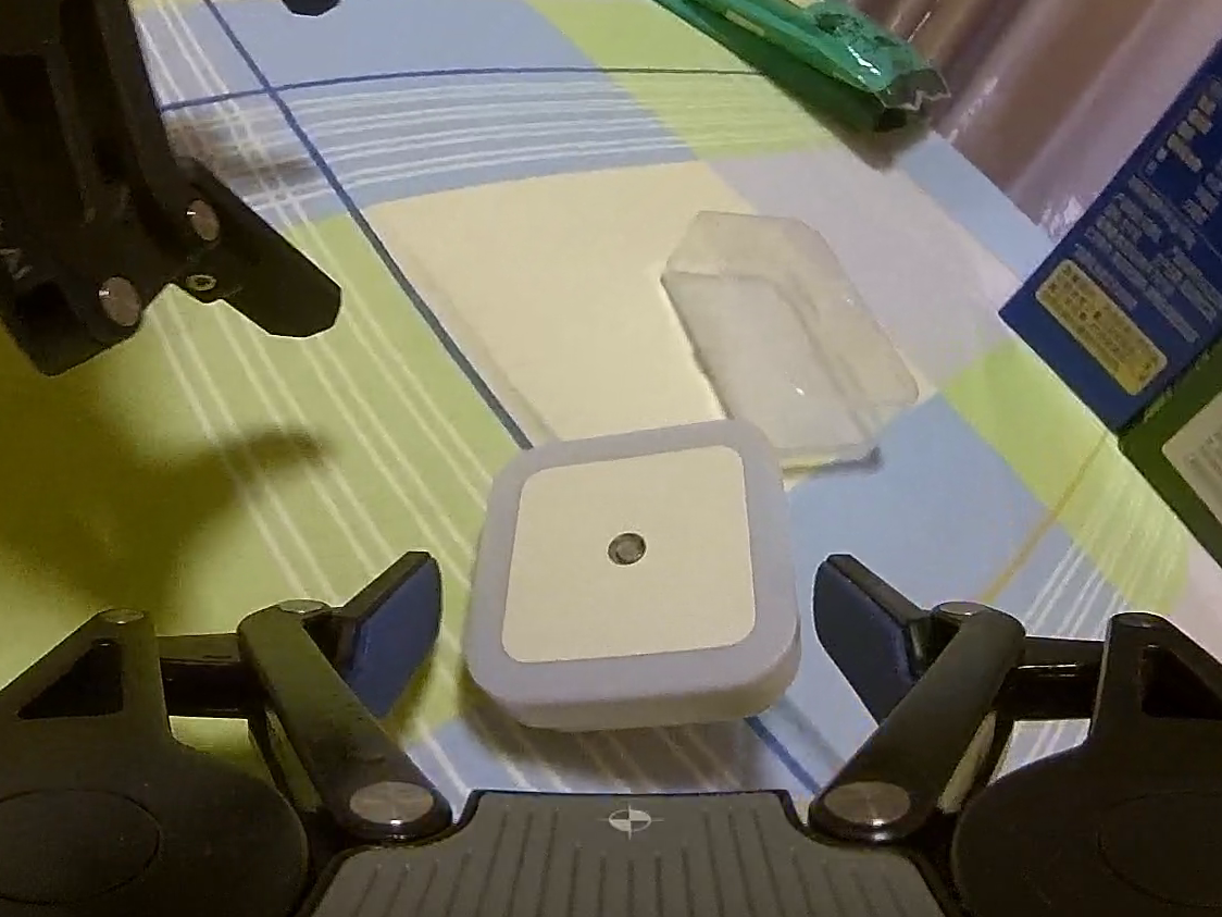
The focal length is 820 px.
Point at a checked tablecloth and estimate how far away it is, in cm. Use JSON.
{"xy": [436, 101], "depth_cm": 28.4}
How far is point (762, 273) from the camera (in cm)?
29.4
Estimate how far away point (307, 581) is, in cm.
14.9
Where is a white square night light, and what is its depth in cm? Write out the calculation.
Location: (632, 580)
Edge pixels: (470, 601), (792, 561)
Size in pixels = sqrt((792 - 470)^2 + (601 - 561)^2) = 324 px
True size: about 5.4 cm
Distance = focal length * true size / size in pixels = 820 * 5.4 / 324 = 13.7 cm
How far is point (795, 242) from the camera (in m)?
0.322
